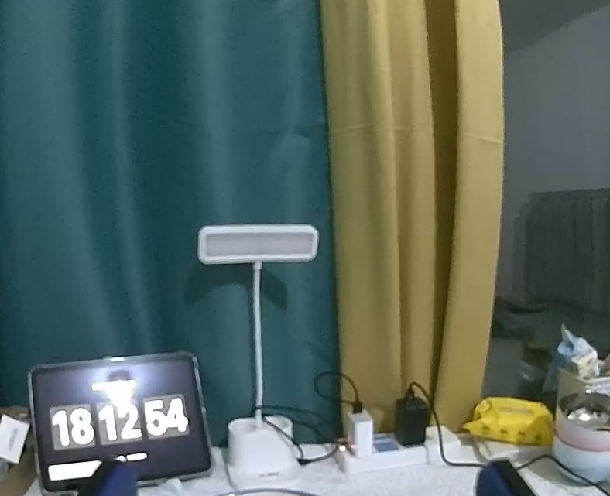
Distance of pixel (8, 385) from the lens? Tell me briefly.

Maybe 0.633 metres.

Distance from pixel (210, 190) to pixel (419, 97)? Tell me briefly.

Just about 0.338 metres.

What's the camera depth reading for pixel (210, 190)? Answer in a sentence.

I'd estimate 0.653 metres.

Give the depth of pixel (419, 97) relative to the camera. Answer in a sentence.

Its depth is about 0.682 metres.

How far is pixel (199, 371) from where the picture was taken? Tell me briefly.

0.671 metres from the camera.

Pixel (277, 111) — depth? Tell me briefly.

0.695 metres or so.

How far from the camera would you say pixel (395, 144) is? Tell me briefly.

About 0.687 metres from the camera.

